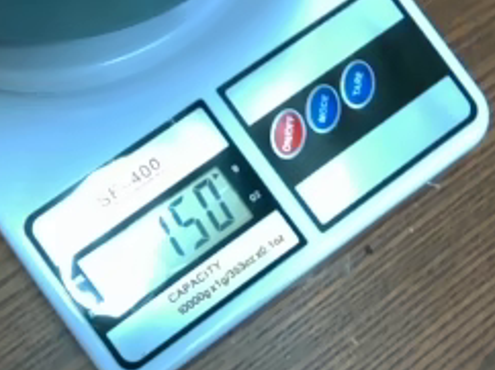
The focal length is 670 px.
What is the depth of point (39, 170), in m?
0.203
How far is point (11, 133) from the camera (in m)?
0.204
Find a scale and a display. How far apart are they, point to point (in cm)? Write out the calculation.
Scale: pixel (178, 150), depth ≈ 20.6 cm
Display: pixel (178, 229), depth ≈ 20.3 cm
Offset in the image plane ≈ 2.5 cm
Depth offset = 20.6 - 20.3 = 0.3 cm
Straight-line distance = sqrt(offset in the image plane^2 + depth offset^2) = sqrt(2.5^2 + 0.3^2) = 2.5 cm
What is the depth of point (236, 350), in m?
0.213
